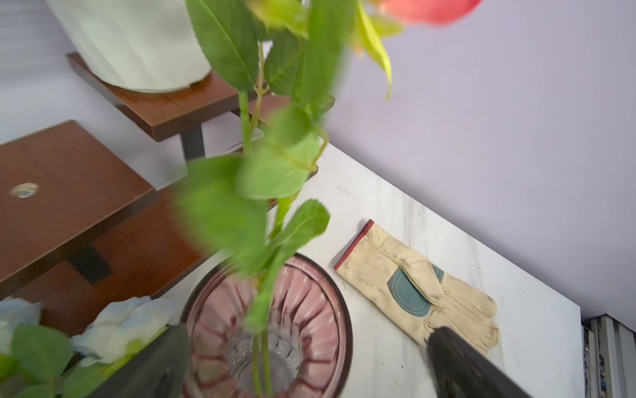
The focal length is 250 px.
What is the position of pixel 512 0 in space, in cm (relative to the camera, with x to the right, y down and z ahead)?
(26.1, -25.0, 34.2)

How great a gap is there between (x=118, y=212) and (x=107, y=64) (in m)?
0.116

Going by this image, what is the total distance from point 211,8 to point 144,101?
144 millimetres

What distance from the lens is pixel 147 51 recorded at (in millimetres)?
196

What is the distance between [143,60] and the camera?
200 mm

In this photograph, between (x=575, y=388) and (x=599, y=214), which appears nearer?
(x=575, y=388)

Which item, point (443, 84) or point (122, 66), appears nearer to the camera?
point (122, 66)

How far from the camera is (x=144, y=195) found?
0.775 feet

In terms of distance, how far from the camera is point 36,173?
227 mm

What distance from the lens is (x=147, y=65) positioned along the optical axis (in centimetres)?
20.4

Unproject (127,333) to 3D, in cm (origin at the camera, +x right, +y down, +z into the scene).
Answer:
(-19.7, 13.0, 25.2)

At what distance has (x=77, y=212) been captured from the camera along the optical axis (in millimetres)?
212

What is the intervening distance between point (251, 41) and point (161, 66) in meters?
0.129

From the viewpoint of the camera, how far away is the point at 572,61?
1.098 feet

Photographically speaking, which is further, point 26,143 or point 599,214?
point 599,214

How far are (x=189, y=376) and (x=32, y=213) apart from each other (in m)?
0.208

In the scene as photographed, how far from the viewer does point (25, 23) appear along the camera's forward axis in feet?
0.751

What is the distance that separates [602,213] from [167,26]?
607 millimetres

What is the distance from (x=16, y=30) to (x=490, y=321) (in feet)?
2.171

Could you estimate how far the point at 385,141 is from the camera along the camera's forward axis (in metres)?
0.566

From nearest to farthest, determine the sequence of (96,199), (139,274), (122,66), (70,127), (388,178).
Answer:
1. (122,66)
2. (96,199)
3. (70,127)
4. (139,274)
5. (388,178)

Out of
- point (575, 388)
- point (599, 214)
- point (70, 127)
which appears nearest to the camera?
point (70, 127)

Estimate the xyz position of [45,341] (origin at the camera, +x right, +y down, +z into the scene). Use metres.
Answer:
(-0.259, 0.126, 0.229)
